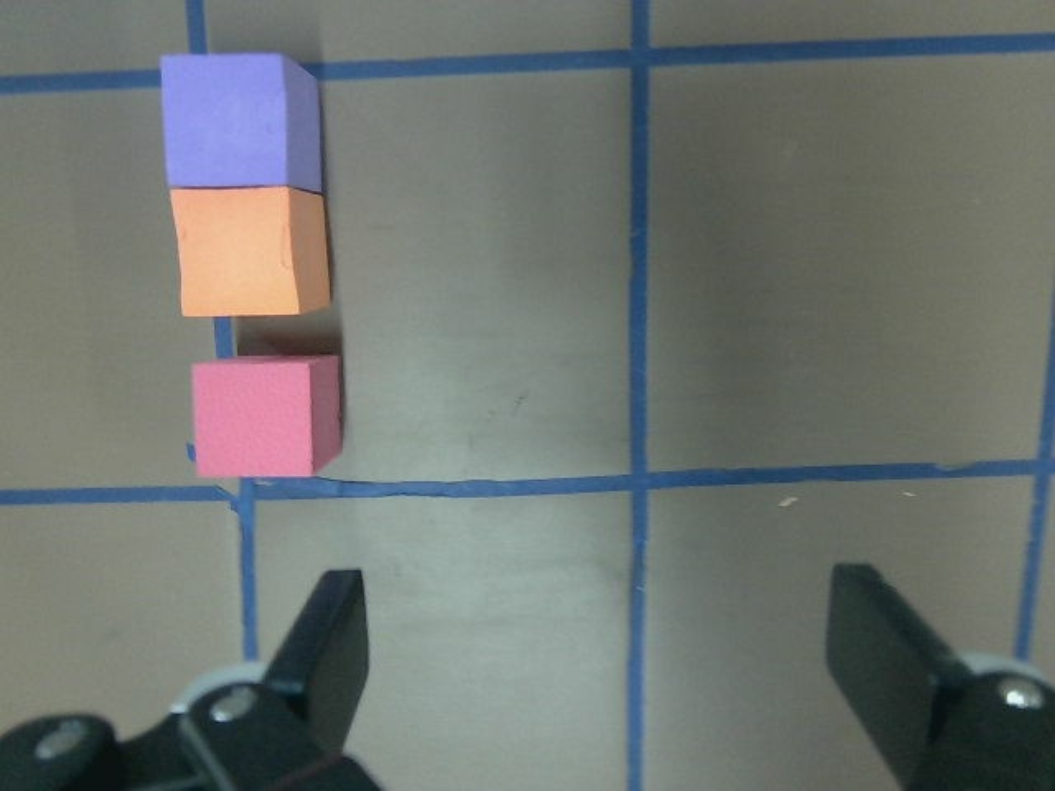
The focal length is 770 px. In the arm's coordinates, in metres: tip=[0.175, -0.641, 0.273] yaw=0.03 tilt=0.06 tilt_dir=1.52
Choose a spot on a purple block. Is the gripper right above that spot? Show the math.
Purple block: at (239, 111)
Spot straight below the gripper: (570, 386)
Gap right in the picture ≈ -0.154 m
Gap up in the picture ≈ 0.142 m
Picture right, in the arm's axes = (cos(yaw), sin(yaw)) = (cos(0.03), sin(0.03)) = (1.000, 0.030)
Picture up, in the arm's axes = (-sin(yaw), cos(yaw)) = (-0.030, 1.000)
Move = gap right · picture right + gap up · picture up = -0.154 · (1.000, 0.030) + 0.142 · (-0.030, 1.000) = (-0.158, 0.137) m
Target = tip + move = (0.175, -0.641) + (-0.158, 0.137) = (0.017, -0.504) m
Length of the move = √((-0.158)² + 0.137²) = 0.209 m
Lined up (within 0.02 m)? 0.209 ≥ 0.02, so no
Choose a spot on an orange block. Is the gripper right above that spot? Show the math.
Orange block: at (254, 259)
Spot straight below the gripper: (570, 386)
Gap right in the picture ≈ -0.153 m
Gap up in the picture ≈ 0.074 m
Picture right, in the arm's axes = (cos(yaw), sin(yaw)) = (cos(0.03), sin(0.03)) = (1.000, 0.030)
Picture up, in the arm's axes = (-sin(yaw), cos(yaw)) = (-0.030, 1.000)
Move = gap right · picture right + gap up · picture up = -0.153 · (1.000, 0.030) + 0.074 · (-0.030, 1.000) = (-0.155, 0.069) m
Target = tip + move = (0.175, -0.641) + (-0.155, 0.069) = (0.020, -0.572) m
Length of the move = √((-0.155)² + 0.069²) = 0.170 m
Lined up (within 0.02 m)? 0.170 ≥ 0.02, so no
